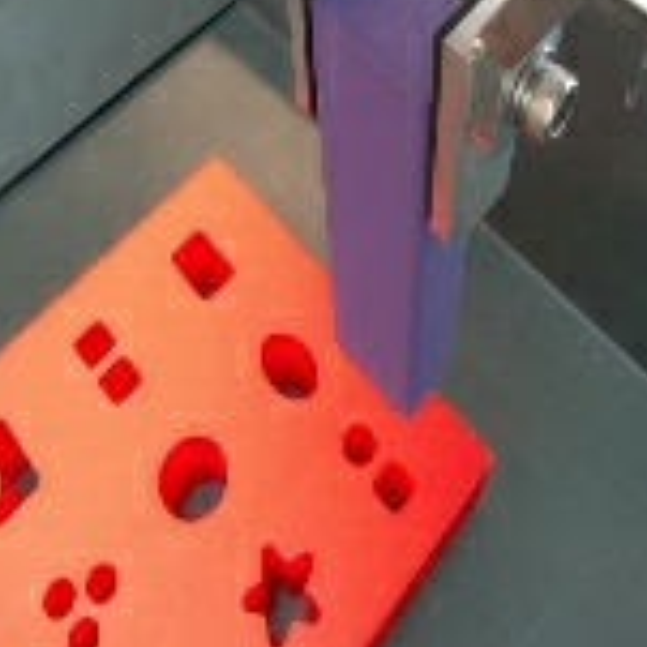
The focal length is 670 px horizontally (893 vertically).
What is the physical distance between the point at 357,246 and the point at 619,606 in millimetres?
292

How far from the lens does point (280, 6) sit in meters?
0.53

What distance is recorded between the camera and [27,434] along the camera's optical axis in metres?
0.36

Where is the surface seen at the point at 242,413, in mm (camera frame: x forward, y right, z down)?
(365, -43, 36)

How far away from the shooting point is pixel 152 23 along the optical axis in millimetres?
529

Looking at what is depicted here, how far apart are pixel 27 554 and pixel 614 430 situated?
33.5cm

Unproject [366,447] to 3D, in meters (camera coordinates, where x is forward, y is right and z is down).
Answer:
(0.371, 0.024, 0.051)

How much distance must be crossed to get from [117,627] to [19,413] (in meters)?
0.11

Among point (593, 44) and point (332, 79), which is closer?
point (332, 79)

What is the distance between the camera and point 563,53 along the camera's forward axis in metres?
0.38

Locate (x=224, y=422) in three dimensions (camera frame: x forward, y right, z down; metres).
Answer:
(0.363, -0.052, 0.039)

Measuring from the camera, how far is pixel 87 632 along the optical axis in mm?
331

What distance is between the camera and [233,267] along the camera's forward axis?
402 mm

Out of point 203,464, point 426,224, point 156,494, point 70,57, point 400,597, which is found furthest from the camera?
point 70,57

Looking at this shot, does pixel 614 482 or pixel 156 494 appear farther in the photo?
pixel 614 482

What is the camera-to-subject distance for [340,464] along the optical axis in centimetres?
35.2

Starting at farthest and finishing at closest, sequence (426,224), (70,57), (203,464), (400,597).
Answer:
1. (70,57)
2. (203,464)
3. (400,597)
4. (426,224)

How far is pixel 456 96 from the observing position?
0.363 feet

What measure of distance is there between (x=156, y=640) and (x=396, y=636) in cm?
12.7

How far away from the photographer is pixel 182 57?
1.767 ft

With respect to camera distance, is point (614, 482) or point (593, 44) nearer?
point (593, 44)

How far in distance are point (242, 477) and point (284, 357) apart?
0.217 ft
